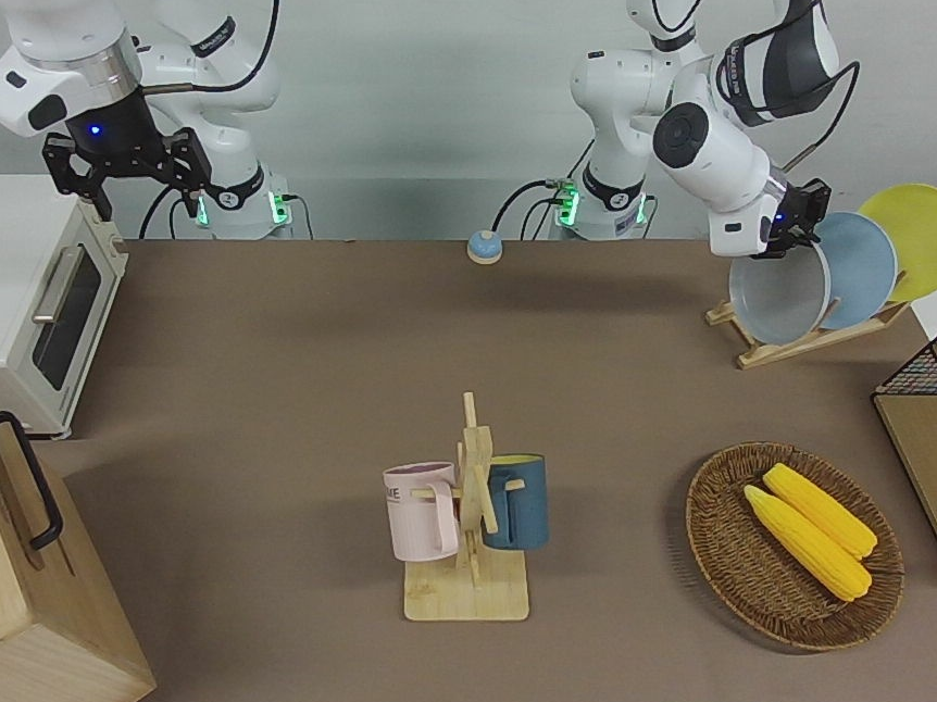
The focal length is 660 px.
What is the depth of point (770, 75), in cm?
72.4
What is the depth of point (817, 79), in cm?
71.1
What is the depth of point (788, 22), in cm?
72.0
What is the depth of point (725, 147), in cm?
74.2
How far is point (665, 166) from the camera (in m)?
0.776
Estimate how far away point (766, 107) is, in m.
0.747
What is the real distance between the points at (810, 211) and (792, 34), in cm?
29.9
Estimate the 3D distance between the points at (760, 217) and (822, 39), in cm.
19.8
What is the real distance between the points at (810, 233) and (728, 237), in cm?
18.8
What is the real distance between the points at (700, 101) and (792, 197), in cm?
20.8
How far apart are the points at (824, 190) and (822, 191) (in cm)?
0.3
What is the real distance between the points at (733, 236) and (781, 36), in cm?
22.7
